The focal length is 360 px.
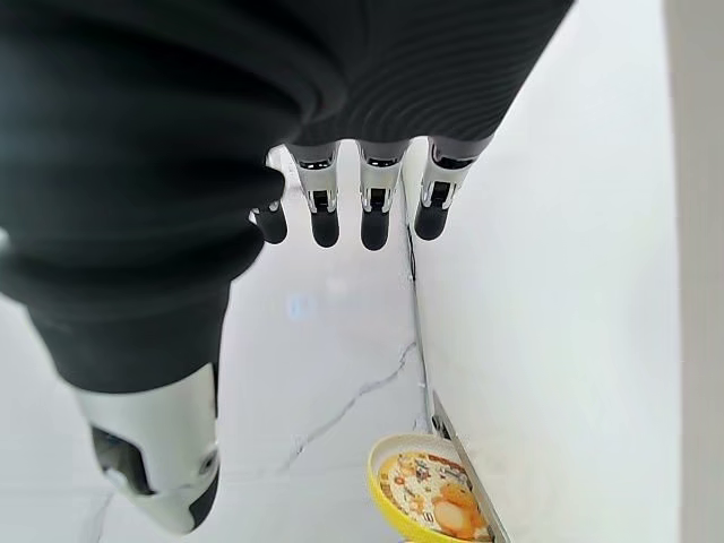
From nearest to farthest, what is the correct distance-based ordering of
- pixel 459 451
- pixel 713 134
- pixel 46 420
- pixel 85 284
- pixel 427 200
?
pixel 85 284, pixel 713 134, pixel 427 200, pixel 459 451, pixel 46 420

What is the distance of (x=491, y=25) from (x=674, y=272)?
10.2 cm

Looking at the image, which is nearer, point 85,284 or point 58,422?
point 85,284

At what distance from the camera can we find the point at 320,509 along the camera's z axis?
29.78 inches

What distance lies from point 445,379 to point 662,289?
40.1cm

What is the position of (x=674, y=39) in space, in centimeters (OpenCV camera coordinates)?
(9.4, -7.2, 10.0)

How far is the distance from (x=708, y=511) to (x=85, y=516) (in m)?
1.001

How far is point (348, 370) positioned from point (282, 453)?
226mm

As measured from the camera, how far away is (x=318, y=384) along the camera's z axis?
0.721 meters

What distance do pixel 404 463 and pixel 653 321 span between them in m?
0.435

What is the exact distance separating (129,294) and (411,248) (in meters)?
0.634

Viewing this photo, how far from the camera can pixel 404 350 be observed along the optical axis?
70.1 cm

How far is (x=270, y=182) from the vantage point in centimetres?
6.5

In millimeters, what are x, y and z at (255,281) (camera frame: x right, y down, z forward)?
(-180, -18, 702)

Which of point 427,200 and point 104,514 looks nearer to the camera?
point 427,200

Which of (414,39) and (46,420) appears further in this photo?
(46,420)

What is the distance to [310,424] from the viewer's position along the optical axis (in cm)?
73.2

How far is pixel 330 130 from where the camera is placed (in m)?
0.085

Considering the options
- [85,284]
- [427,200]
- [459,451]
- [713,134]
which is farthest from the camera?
[459,451]

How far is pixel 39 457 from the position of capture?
73.4cm

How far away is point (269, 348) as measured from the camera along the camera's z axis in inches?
28.21

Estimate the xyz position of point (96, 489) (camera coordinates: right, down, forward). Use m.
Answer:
(-0.516, 0.410, 0.737)

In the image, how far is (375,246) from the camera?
18.6 cm
